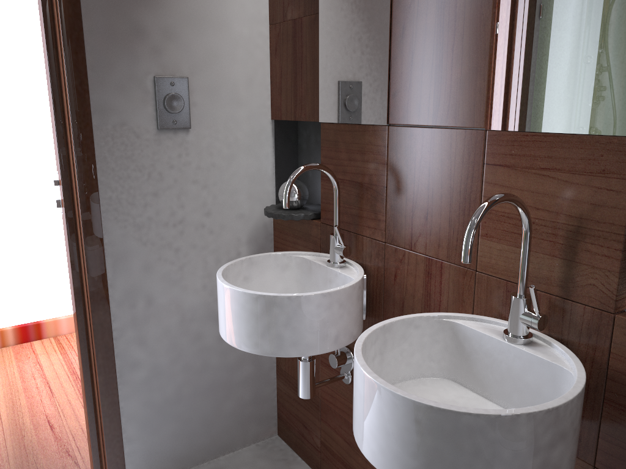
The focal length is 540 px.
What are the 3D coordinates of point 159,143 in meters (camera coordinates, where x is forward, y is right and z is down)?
(1.73, -0.49, -0.29)

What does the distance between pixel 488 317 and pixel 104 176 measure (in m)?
1.18

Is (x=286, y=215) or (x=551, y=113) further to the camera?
(x=286, y=215)

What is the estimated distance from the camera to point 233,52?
181 cm

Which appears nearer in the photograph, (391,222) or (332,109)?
(391,222)

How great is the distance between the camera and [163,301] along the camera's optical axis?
1.84m

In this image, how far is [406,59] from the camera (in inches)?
52.5

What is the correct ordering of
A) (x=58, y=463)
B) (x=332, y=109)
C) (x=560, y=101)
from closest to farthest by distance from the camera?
(x=560, y=101) < (x=332, y=109) < (x=58, y=463)

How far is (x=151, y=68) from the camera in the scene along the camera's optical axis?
1670 mm

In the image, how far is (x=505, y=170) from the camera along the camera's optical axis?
3.73 feet

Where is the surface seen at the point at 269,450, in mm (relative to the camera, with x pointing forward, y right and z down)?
(2131, -169, 852)

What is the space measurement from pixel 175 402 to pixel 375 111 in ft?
4.07

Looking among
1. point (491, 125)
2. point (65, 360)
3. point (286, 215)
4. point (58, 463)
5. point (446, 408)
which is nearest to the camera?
point (446, 408)

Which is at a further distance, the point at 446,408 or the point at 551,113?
the point at 551,113

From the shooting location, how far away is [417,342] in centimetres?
122

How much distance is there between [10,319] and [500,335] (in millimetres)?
2847

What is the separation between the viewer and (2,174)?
9.46 feet

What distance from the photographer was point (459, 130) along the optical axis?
1225 mm

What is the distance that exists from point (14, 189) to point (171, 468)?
182 cm

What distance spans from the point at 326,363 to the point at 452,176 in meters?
0.85

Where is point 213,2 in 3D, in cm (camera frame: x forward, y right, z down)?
(174, -32, -74)

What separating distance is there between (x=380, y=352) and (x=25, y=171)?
99.8 inches

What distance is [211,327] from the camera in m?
1.96
